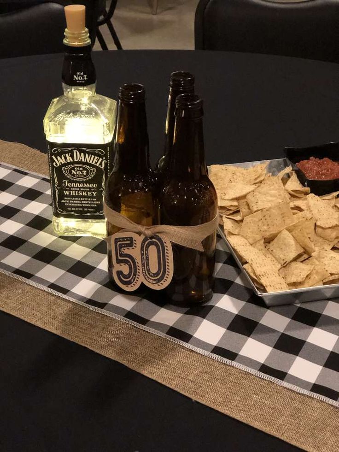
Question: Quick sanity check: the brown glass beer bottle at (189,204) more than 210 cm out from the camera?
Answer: no

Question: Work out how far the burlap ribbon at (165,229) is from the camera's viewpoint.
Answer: approx. 96.7 cm

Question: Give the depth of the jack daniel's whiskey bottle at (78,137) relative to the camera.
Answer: approx. 107.5 cm

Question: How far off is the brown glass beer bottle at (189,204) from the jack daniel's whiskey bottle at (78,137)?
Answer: approx. 18.1 cm

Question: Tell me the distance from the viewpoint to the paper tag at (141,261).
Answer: approx. 99.8 cm

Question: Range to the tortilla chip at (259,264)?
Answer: approx. 101.1 cm

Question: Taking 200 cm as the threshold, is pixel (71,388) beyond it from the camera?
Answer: no

